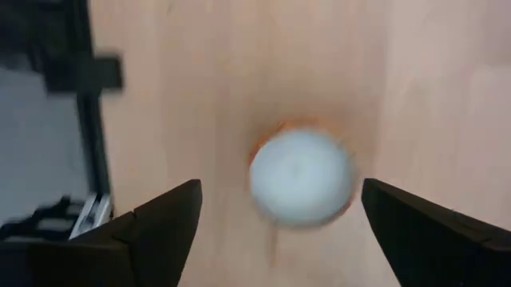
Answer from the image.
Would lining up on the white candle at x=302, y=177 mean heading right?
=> yes
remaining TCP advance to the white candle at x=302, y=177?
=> 3.3 cm
